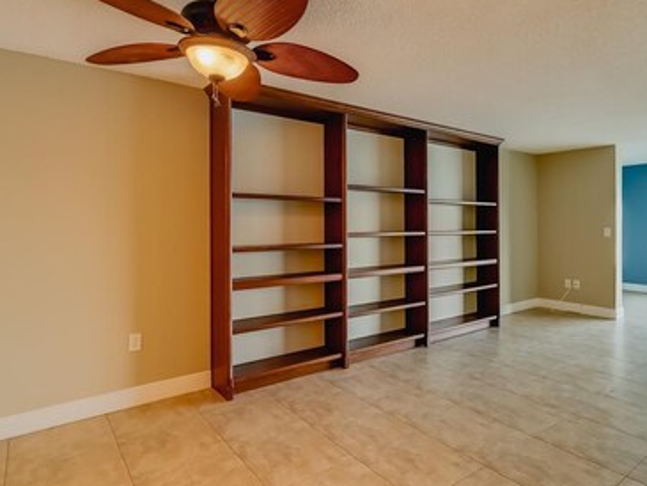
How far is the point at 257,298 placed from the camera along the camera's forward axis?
351 centimetres

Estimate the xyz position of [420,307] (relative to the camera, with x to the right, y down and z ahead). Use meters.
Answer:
(1.08, 0.68, 4.27)

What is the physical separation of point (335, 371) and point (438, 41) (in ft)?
9.01

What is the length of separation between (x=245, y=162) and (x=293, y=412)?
197cm

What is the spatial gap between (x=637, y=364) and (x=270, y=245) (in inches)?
136

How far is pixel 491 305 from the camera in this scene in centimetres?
498

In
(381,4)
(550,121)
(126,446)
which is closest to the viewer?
(381,4)

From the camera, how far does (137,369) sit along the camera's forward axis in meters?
3.11

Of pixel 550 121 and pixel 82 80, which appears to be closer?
pixel 82 80

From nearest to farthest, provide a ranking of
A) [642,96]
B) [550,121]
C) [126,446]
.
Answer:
[126,446] < [642,96] < [550,121]

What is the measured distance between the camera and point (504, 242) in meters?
5.56

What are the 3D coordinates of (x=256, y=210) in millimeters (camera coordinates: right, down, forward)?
(-540, -290, 3478)

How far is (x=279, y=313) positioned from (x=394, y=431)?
146 cm

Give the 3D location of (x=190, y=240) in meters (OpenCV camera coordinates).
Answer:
(-1.00, -0.03, 3.25)

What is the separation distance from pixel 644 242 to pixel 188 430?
7873 mm

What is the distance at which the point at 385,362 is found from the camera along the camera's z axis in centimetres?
382

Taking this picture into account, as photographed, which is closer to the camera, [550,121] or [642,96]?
[642,96]

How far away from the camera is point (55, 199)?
9.20 feet

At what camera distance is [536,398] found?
291cm

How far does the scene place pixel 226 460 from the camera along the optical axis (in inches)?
92.4

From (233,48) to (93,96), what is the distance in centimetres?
174

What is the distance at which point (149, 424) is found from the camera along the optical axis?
2808 mm
